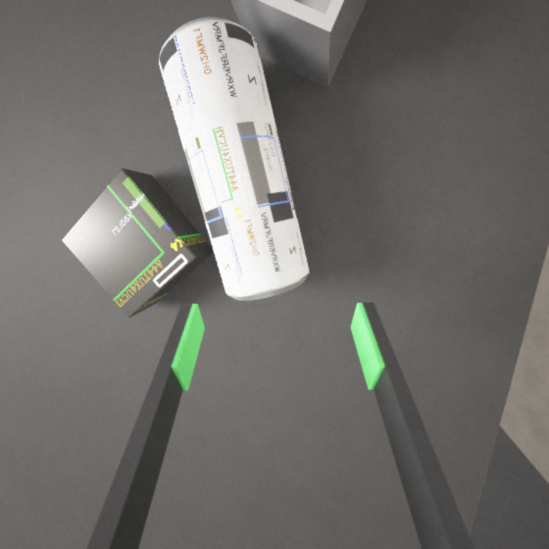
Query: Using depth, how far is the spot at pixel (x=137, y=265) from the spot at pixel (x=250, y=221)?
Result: 9 centimetres.
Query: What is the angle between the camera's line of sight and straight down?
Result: 17°.
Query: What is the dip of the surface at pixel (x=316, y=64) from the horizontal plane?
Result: 90°.
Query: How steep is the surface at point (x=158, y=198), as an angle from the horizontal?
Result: 90°.
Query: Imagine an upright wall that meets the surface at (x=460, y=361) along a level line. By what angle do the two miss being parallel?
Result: 90°.
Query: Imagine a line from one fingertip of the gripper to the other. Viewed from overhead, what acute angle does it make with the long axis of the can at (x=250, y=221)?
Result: 76°.
